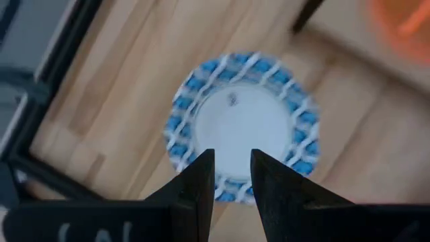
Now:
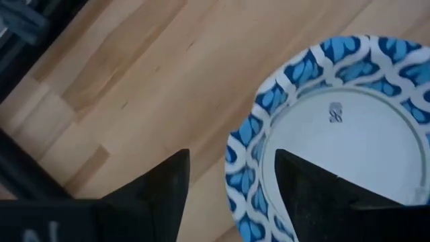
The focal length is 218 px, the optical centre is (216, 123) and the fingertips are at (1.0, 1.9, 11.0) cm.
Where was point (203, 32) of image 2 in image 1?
[142, 70]
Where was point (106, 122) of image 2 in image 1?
[98, 137]
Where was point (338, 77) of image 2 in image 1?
[220, 80]
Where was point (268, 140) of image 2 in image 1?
[195, 125]
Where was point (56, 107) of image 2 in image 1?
[66, 135]
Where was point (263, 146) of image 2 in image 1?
[190, 129]
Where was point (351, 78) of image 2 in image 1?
[227, 80]
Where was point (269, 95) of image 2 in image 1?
[179, 101]
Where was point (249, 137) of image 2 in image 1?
[174, 127]
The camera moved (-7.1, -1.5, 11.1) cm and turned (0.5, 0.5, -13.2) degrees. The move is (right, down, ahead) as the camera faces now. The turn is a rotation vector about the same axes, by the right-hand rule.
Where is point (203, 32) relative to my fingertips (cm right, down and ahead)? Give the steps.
Match in image 1: (142, 70)
Lens distortion: small
Corrected for the turn = (142, 70) rotated by (-0.5, -0.5, 13.2) degrees = (154, 56)
Disparity in x = 154 - 203 = -49 px
Pixels from centre = 154 - 216 = -62 px
Depth = (focal length · move right - pixels from centre · move ahead) / disparity = (218 · (-7.1) - (-62) · 11.1) / (-49) = (-1547.8 - (-688.2)) / (-49) = -859.6 / (-49) = 17.5 cm
Right of the camera = (x - centre x) · depth / focal length = (203 - 216) · 17.5 / 218 = -1.0 cm
Down from the camera = (y - centre y) · depth / focal length = (32 - 123) · 17.5 / 218 = -7.3 cm
Offset = (right, down, depth) - fingertips = (-1.0, -7.3, 17.5) - (1.0, 1.9, 11.0) = (-2.0, -9.2, 6.5) cm
Would the fingertips close on that exact spot? no
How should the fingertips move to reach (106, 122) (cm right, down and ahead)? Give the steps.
Match in image 1: (98, 137)
Lens distortion: small, but the shift is too small to rely on once the turn is undone
Depth ≈ 18.6 cm
Right of the camera = (x - centre x) · depth / focal length = (106 - 216) · 18.6 / 218 = -9.4 cm
Down from the camera = (y - centre y) · depth / focal length = (122 - 123) · 18.6 / 218 = -0.1 cm
Offset = (right, down, depth) - fingertips = (-9.4, -0.1, 18.6) - (1.0, 1.9, 11.0) = (-10.4, -2.0, 7.6) cm
Would the fingertips close on that exact spot? no
